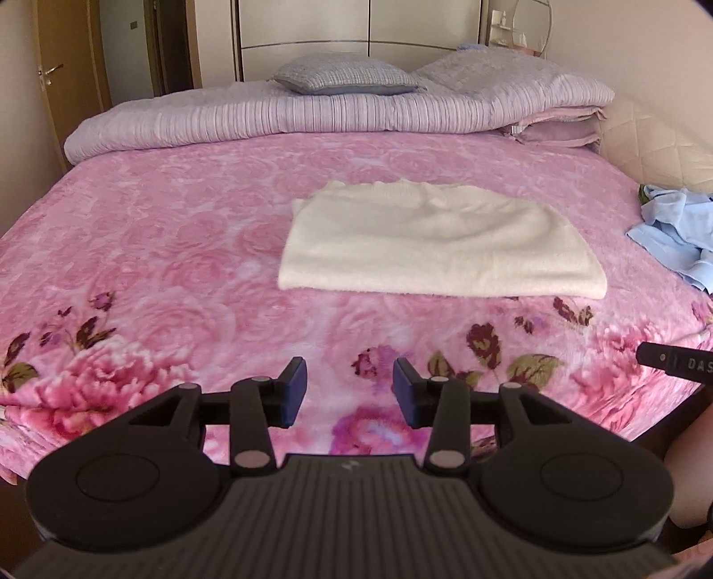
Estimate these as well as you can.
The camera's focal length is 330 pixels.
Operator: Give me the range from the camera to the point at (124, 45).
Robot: Its depth is about 210 cm.
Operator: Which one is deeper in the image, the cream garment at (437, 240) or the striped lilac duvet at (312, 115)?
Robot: It's the striped lilac duvet.
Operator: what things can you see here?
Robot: a bed with a pink floral cover, a folded cream cloth, a rolled-back striped duvet, a grey pillow, some light blue fabric and a black gripper.
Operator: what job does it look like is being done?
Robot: folding laundry on a bed, by the looks of it
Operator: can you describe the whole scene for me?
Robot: it's a bedroom, seen from above the foot of a bed with a pink flowery cover. a cream piece of fabric lies folded in the middle, with a striped duvet and a grey pillow bunched up at the far end and some light blue cloth off to the right. a black two-fingered gripper is open in the foreground, and there's a wooden door at the back left.
